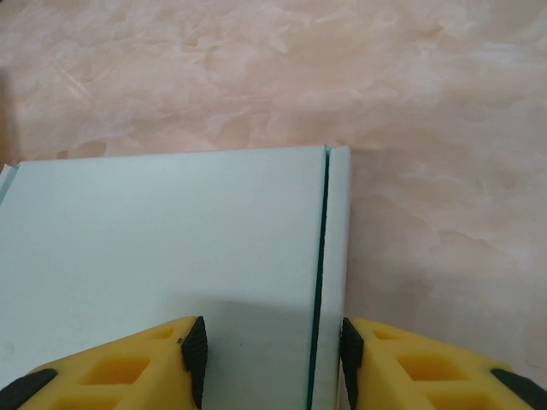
Checking: how far is pixel x=217, y=372 from my camera right now? (Unit: m) I'd say 0.091 m.
So is pixel x=470, y=194 further from the camera than 0.08 m, would you say? (yes/no) Yes.
camera-to-pixel x=49, y=167 minus camera-to-pixel x=7, y=330? (Unit: m) Around 0.032 m deeper.
Measured from the camera, is pixel x=138, y=15 farther than pixel x=61, y=181? (yes/no) Yes.
What is the depth value of pixel x=161, y=186? (Unit: m) Close to 0.125 m.
Not the pixel distance, the real one: how far is pixel x=138, y=15 from pixel x=217, y=372? (Unit: m) Approximately 0.289 m.
Estimate the real-world distance between pixel x=49, y=167 and pixel x=470, y=194. (Unit: m) I get 0.180 m.
